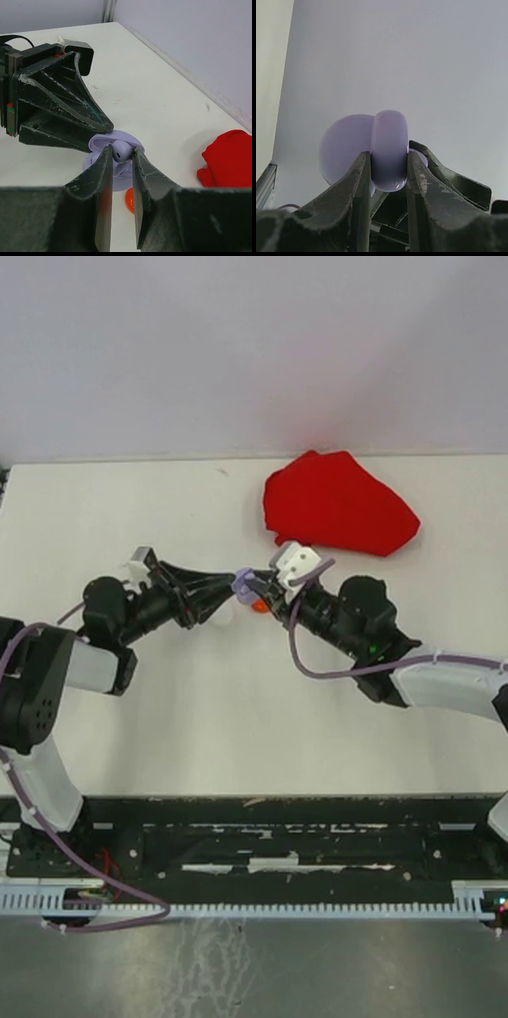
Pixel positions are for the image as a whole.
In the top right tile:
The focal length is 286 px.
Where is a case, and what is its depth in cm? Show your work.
Location: (389, 147)
Edges: (389, 110), (389, 191)
Size in the image = 191 − 110 = 81 px
Real size ≈ 4.2 cm
Depth = focal length × real size / size in the image = 286 × 4.2 / 81 = 14.8 cm
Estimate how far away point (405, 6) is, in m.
0.771
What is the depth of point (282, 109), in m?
0.786
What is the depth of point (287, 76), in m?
0.764
